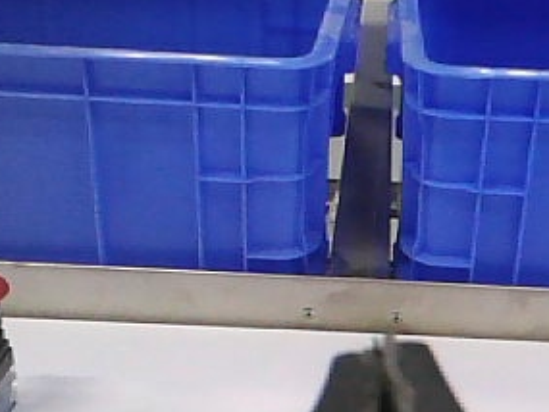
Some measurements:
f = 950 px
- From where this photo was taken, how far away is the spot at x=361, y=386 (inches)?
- That's 4.0in.
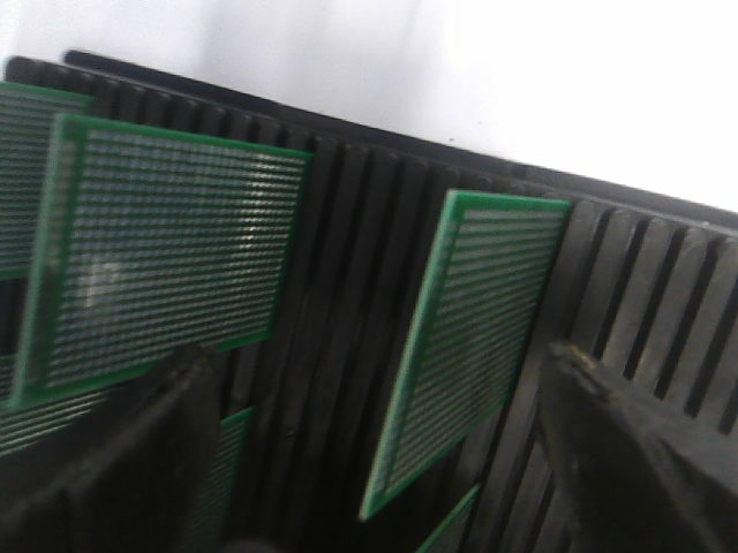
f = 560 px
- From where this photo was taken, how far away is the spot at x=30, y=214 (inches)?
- That's 7.0in.
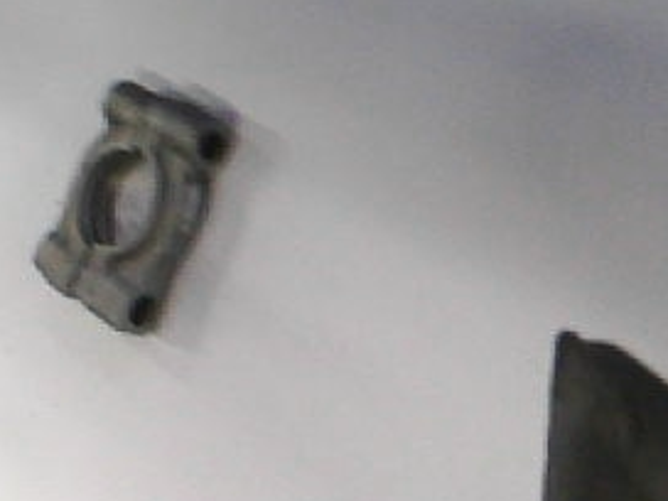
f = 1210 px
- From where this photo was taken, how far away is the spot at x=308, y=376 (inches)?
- That's 9.8in.
